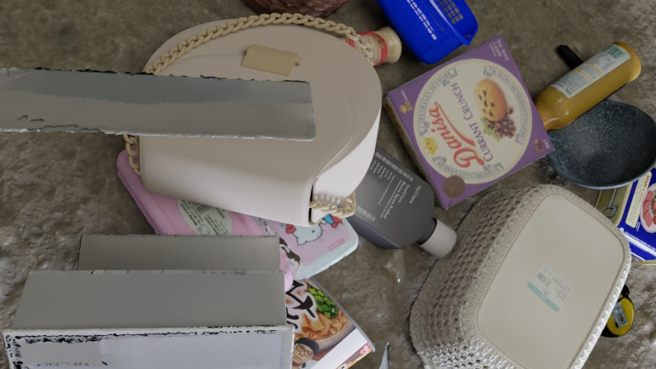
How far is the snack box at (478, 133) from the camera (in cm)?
84.2
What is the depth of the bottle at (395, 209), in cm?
80.9
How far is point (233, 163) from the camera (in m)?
0.635
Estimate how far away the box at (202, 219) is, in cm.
69.5
